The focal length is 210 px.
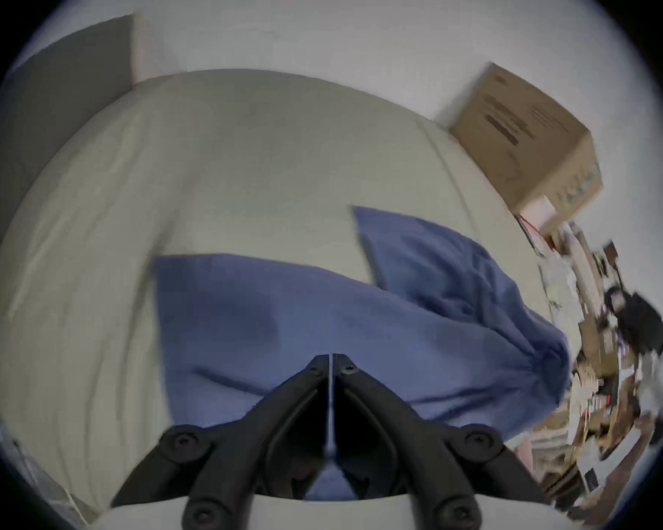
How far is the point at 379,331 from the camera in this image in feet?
0.638

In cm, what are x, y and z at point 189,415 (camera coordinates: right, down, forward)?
(-11.0, 11.6, 11.0)

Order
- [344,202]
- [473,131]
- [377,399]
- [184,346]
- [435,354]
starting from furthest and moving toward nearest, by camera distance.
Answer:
[473,131]
[344,202]
[435,354]
[184,346]
[377,399]

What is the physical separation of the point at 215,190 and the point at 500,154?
990 mm

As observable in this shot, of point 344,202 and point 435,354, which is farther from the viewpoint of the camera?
point 344,202

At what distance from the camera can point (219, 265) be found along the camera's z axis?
0.574ft

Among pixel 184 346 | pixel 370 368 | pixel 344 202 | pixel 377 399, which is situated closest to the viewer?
pixel 377 399

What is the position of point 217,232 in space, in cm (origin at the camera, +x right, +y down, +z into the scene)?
(-11.6, -3.4, 19.4)

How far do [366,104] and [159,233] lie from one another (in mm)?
710

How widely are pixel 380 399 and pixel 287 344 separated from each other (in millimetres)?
112

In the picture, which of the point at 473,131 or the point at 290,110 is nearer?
the point at 290,110

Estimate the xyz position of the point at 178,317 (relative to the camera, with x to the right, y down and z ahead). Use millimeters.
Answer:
(-127, 43, 142)

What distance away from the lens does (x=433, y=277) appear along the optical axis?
249 millimetres

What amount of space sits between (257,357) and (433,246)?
0.815 ft

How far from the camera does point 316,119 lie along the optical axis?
38.7 centimetres

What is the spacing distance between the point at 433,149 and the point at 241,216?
0.605 meters

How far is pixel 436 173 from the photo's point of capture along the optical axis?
43.6 centimetres

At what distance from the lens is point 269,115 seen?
0.343 meters

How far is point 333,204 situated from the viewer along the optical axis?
0.866 ft

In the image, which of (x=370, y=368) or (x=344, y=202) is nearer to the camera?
(x=370, y=368)

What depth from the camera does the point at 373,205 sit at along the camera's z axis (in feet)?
0.949

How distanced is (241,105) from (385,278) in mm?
453

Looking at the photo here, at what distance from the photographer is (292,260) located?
0.206m
